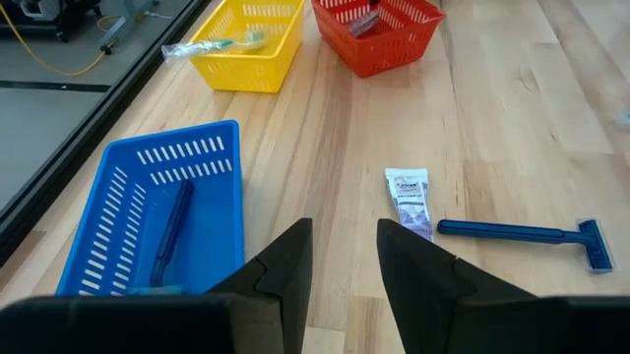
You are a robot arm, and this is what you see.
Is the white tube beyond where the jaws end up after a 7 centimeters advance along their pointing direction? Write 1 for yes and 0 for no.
1
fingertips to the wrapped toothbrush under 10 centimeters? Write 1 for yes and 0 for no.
0
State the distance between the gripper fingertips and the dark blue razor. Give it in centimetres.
19.1 centimeters.
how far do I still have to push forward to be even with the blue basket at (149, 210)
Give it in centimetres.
16.1 centimeters.
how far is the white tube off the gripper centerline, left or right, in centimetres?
6.4 centimeters right.
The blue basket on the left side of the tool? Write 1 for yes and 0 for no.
1
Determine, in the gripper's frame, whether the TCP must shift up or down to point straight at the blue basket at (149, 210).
Down.
